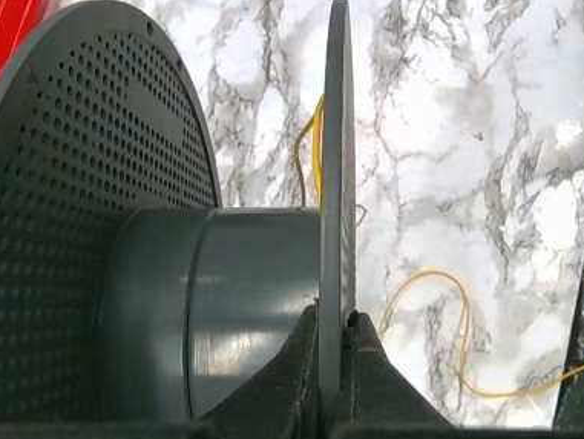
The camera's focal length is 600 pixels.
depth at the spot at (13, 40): 56cm
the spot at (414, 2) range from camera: 55cm
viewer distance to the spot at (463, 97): 52cm
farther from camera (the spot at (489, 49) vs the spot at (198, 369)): the spot at (489, 49)
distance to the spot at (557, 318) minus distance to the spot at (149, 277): 30cm
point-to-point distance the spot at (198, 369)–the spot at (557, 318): 40cm
